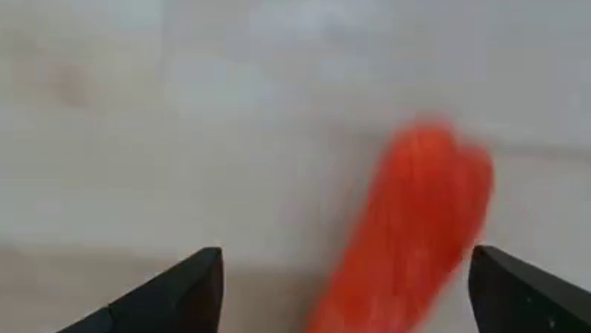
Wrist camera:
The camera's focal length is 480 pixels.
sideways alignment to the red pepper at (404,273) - 1.8 centimeters right.
